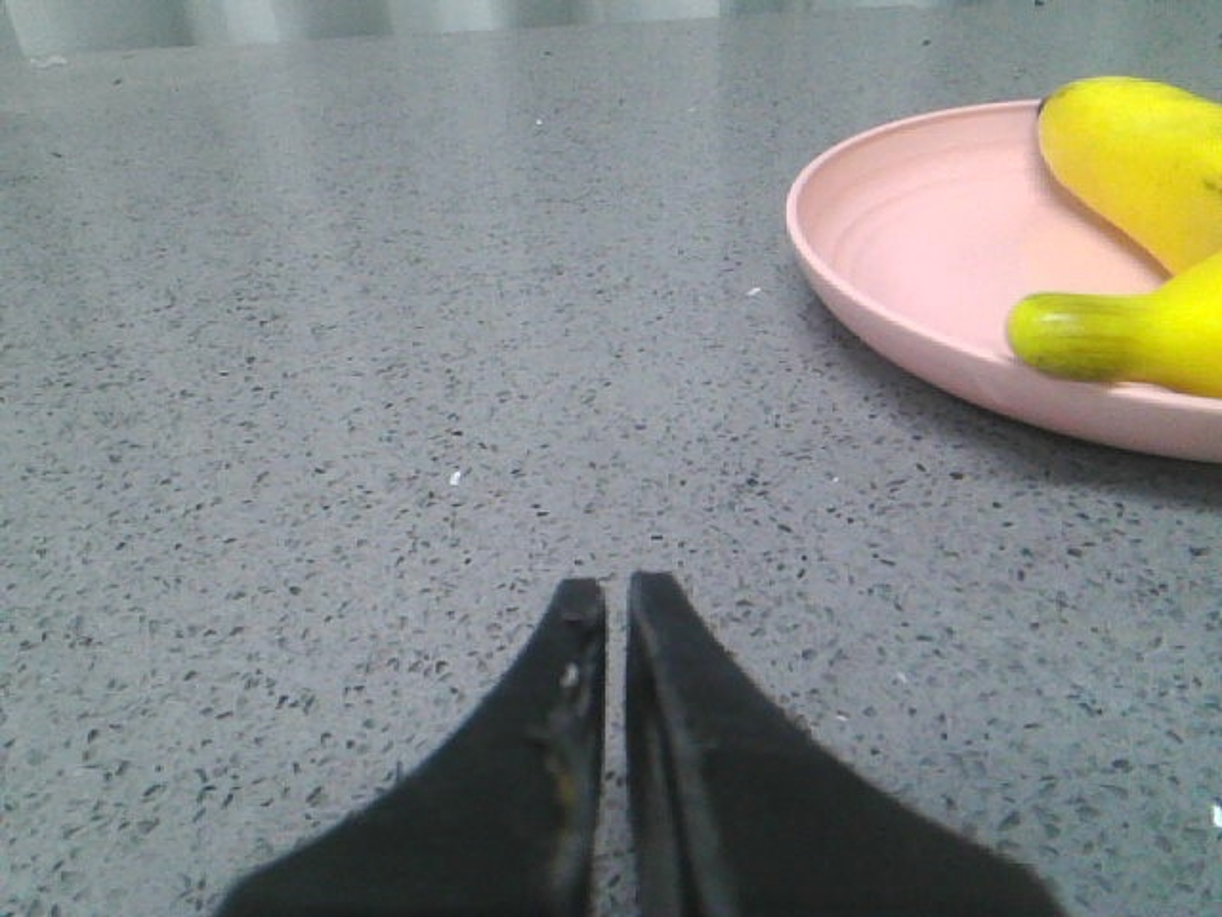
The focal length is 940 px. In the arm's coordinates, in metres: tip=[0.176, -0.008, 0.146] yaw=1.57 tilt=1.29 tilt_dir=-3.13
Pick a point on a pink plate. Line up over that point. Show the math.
Pink plate: pixel (930, 218)
Where the gripper would land: (606, 863)
Offset right in the picture ≈ 0.106 m
Offset up in the picture ≈ 0.216 m
Picture right, in the arm's axes = (cos(yaw), sin(yaw)) = (cos(1.57), sin(1.57)) = (0.001, 1.000)
Picture up, in the arm's axes = (-sin(yaw), cos(yaw)) = (-1.000, 0.001)
Move = offset right × picture right + offset up × picture up = 0.106 × (0.001, 1.000) + 0.216 × (-1.000, 0.001) = (-0.216, 0.106) m
Goal = tip + move = (0.176, -0.008) + (-0.216, 0.106) = (-0.040, 0.098) m
Length of the move = √((-0.216)² + 0.106²) = 0.241 m
Lined up already (within 0.02 m)? 0.241 ≥ 0.02, so no
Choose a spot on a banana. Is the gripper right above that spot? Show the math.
Banana: pixel (1131, 144)
Where the gripper would land: (606, 863)
Offset right in the picture ≈ 0.148 m
Offset up in the picture ≈ 0.190 m
Picture right, in the arm's axes = (cos(yaw), sin(yaw)) = (cos(1.57), sin(1.57)) = (0.001, 1.000)
Picture up, in the arm's axes = (-sin(yaw), cos(yaw)) = (-1.000, 0.001)
Move = offset right × picture right + offset up × picture up = 0.148 × (0.001, 1.000) + 0.190 × (-1.000, 0.001) = (-0.190, 0.148) m
Goal = tip + move = (0.176, -0.008) + (-0.190, 0.148) = (-0.014, 0.140) m
Length of the move = √((-0.190)² + 0.148²) = 0.241 m
Lined up (within 0.02 m)? 0.241 ≥ 0.02, so no
